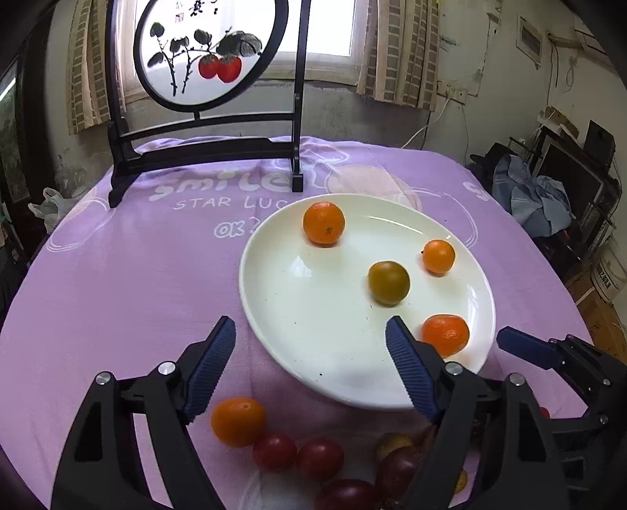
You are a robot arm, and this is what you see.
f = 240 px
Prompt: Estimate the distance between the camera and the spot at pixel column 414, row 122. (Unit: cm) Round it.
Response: I'd say 91 cm.

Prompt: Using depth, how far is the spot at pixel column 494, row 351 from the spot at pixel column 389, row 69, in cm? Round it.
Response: roughly 84 cm

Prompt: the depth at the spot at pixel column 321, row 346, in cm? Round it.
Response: About 18 cm.

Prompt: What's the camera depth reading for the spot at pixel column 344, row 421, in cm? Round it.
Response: Somewhere near 15 cm.

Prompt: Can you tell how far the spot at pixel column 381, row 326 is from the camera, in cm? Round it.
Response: Roughly 20 cm.

